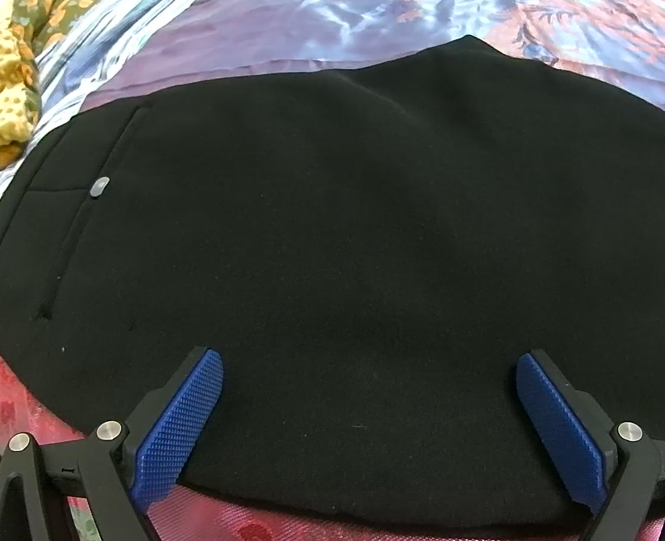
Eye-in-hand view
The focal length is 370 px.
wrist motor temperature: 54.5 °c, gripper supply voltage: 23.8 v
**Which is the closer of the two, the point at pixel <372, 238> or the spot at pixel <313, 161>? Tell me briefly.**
It's the point at pixel <372, 238>.

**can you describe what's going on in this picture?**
a large piece of black fabric, probably a garment, is spread out over several colorful fabrics. there's a small shiny bit near a seam on its left side. two gripper fingers with textured pads reach in from the bottom corners.

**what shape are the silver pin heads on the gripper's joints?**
they're round, like little discs.

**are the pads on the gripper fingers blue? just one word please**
yes

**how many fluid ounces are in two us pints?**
two us pints is 32 us fluid ounces.

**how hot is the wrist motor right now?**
the wrist motor is at 54.5 °c.

